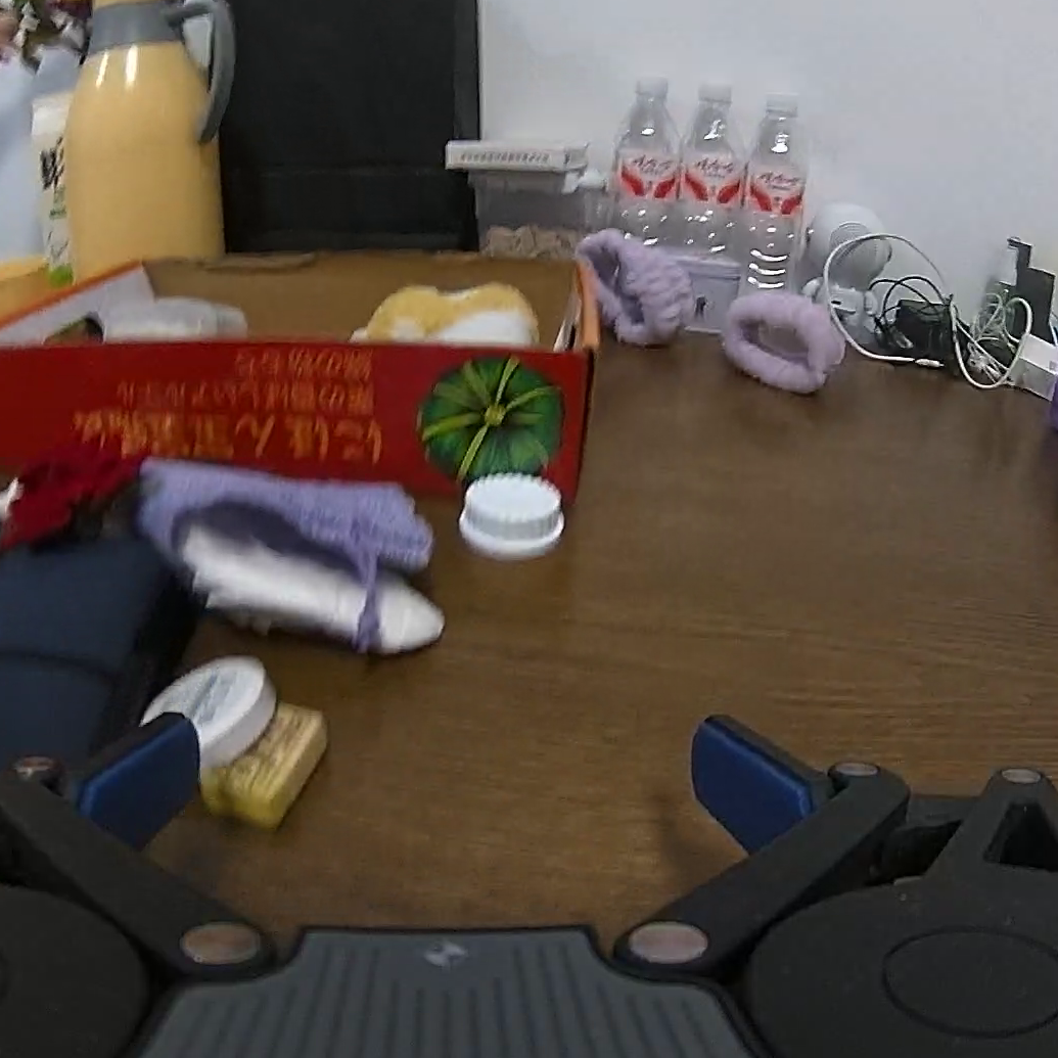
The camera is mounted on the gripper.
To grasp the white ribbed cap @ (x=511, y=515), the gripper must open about 3.9 centimeters.
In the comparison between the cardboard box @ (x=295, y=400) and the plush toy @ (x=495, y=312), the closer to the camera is the cardboard box.
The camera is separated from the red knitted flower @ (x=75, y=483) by 22.1 centimeters.
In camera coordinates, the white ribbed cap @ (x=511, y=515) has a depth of 28.4 centimeters.
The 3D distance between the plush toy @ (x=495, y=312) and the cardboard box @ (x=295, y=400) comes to 15.0 centimeters.
